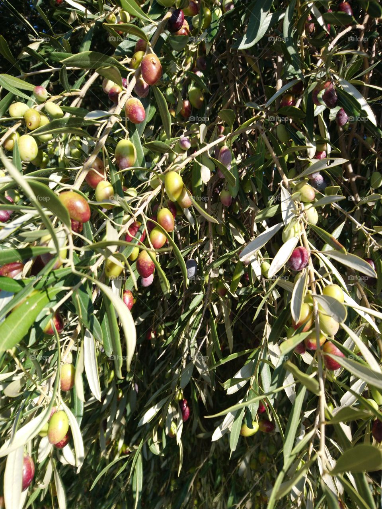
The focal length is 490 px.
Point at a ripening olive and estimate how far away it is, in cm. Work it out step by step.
Pixel: (57, 427)
Opposite edges: (53, 443), (62, 410)
Size in pixels = sqrt((62 - 53)^2 + (443 - 410)^2) = 34 px
Physical size ≈ 2.1 cm
Distance = focal length * physical size / size in pixels = 490 * 2.1 / 34 = 30.3 cm
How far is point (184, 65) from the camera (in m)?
0.45
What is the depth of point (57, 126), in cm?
31.8
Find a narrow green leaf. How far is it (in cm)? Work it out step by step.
Pixel: (163, 110)
Opposite edges: (156, 86), (169, 137)
Size in pixels = sqrt((169 - 156)^2 + (137 - 86)^2) = 53 px
Physical size ≈ 3.6 cm
Distance = focal length * physical size / size in pixels = 490 * 3.6 / 53 = 33.3 cm
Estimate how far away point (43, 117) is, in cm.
36.4
